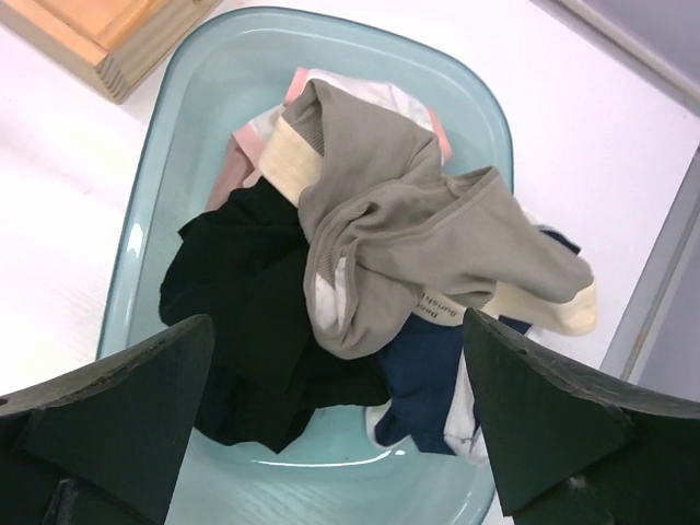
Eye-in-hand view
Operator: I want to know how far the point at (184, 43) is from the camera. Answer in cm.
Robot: 27.7 centimetres
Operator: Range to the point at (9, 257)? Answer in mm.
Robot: 323 millimetres
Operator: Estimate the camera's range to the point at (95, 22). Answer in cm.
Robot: 36.1 centimetres
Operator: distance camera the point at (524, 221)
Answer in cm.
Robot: 24.5 centimetres
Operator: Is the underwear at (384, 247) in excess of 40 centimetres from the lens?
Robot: no
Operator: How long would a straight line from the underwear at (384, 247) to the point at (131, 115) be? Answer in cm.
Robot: 25.9 centimetres
